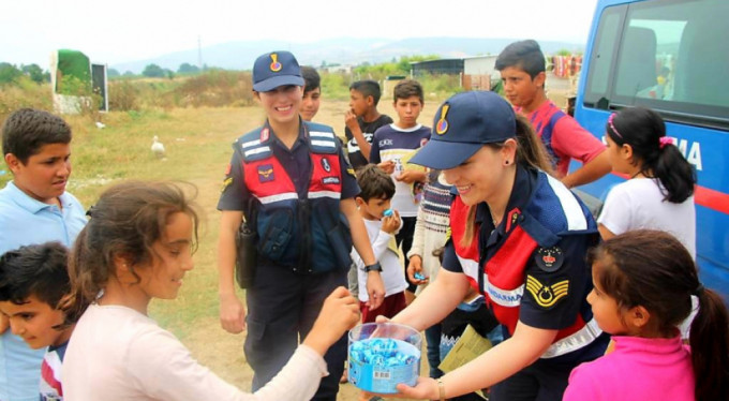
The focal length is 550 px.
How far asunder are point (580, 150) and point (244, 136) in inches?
77.7

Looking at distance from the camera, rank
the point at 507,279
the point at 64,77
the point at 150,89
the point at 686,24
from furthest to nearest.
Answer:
the point at 150,89, the point at 64,77, the point at 686,24, the point at 507,279

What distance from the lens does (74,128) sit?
15.4 meters

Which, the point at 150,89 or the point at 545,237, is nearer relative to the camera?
the point at 545,237

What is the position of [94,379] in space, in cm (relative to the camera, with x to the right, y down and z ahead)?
(-67, 44, 137)

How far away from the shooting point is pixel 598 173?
3.31 m

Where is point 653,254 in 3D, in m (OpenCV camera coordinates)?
(0.81, 0.15, 1.56)

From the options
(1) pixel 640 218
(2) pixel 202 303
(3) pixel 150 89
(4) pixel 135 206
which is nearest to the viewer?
(4) pixel 135 206

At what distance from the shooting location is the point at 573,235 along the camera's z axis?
68.7 inches

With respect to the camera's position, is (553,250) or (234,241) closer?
(553,250)

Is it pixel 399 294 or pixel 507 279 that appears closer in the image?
pixel 507 279

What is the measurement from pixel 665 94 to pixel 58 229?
3698 millimetres

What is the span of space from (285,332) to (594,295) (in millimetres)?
1713

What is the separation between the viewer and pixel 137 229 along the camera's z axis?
1488mm

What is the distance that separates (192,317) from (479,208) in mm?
3475

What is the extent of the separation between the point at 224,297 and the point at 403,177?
1.73m

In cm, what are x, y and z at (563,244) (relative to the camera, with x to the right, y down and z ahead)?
(62, 14, 173)

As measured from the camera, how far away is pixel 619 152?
2812 mm

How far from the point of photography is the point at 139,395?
140 cm

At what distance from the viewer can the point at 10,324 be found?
2.09 metres

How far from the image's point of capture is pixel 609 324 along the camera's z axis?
163cm

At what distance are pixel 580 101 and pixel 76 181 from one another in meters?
8.67

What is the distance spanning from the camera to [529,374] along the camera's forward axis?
82.4 inches
